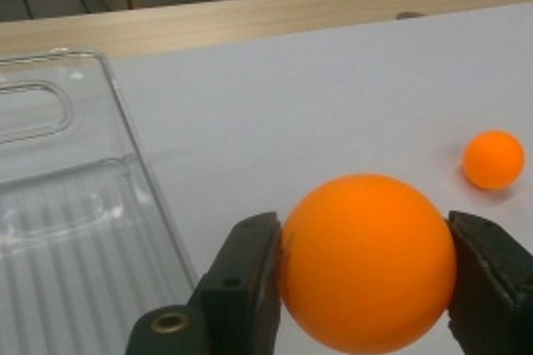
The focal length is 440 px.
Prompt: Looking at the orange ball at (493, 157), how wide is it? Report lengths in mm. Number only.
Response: 38

